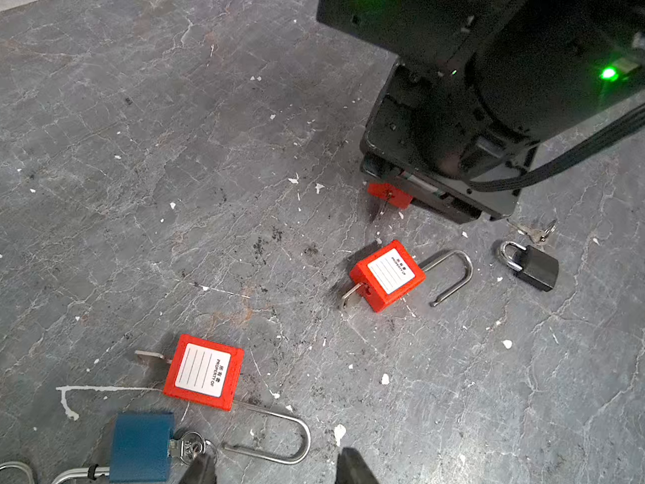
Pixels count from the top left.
**Question:** Interpolating halfway from the blue padlock at (141, 449) toward the key at (379, 211), is the new point to the right or left of where you started?
A. left B. right
**Answer:** B. right

**Question:** Rotate this image 180 degrees: would the blue padlock at (141, 449) then appear higher than the key at (379, 211)?
A. yes B. no
**Answer:** A. yes

**Question:** Should I tell a person facing the camera to turn to their right from the blue padlock at (141, 449) to find the key at (379, 211)?
A. no B. yes
**Answer:** A. no

**Question:** If a radar at the camera scanned the scene, which of the blue padlock at (141, 449) or the key at (379, 211) would give the shorter echo delay?
A. the key B. the blue padlock
**Answer:** B. the blue padlock

